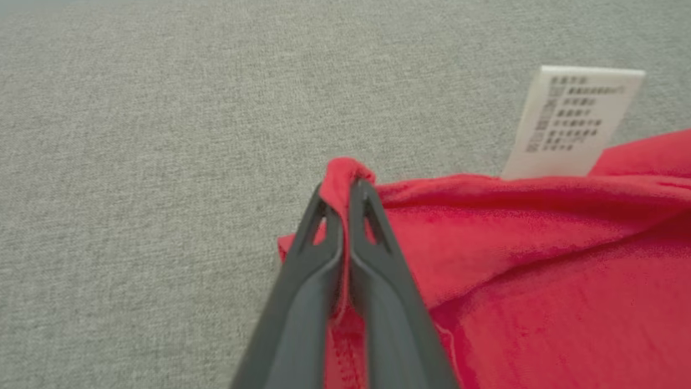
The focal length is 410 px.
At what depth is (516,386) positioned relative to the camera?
0.13m

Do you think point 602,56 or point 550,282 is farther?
point 602,56

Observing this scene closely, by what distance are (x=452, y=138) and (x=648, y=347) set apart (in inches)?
3.91

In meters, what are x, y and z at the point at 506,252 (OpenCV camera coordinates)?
(0.053, 0.019, 0.138)

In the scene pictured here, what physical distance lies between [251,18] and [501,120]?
0.16 metres

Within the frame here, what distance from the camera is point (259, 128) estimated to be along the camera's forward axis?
181mm

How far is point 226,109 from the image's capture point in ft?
0.62

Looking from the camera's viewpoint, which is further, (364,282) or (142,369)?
(142,369)

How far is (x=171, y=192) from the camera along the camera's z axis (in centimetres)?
16.0

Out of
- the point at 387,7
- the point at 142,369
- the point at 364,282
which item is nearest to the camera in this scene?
the point at 364,282

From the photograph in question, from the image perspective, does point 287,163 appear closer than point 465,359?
No

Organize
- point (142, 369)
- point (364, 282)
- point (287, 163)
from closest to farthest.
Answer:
point (364, 282), point (142, 369), point (287, 163)

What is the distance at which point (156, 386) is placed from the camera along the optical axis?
0.12 m

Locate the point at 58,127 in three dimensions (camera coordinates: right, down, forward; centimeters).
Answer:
(-13.6, -3.2, 18.4)

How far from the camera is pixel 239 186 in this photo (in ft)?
0.53

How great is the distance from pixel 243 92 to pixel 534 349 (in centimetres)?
16.1

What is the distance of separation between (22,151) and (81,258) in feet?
0.24

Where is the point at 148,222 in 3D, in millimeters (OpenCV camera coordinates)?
(-75, 11, 152)

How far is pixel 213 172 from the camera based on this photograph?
0.17 m

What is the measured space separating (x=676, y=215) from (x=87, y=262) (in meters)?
0.22

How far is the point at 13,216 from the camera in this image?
0.15 metres

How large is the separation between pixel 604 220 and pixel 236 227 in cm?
13.2

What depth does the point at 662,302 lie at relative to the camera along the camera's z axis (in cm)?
14.2
